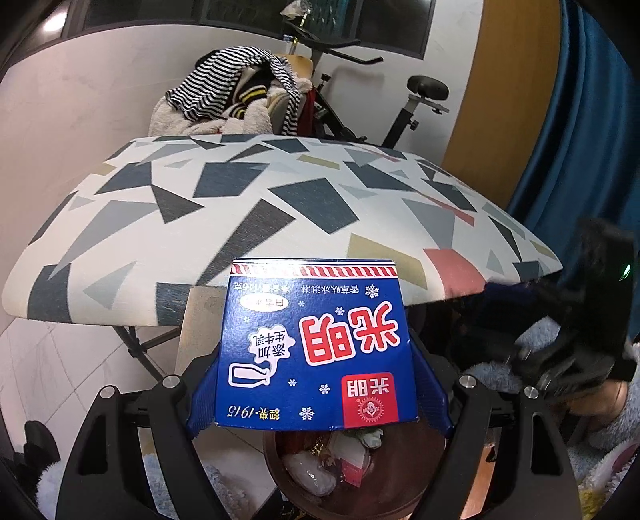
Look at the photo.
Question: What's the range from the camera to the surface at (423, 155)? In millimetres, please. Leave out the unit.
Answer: 1227

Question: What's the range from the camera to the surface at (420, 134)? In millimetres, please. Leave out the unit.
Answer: 1173

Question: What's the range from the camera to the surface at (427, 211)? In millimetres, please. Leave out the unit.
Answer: 368

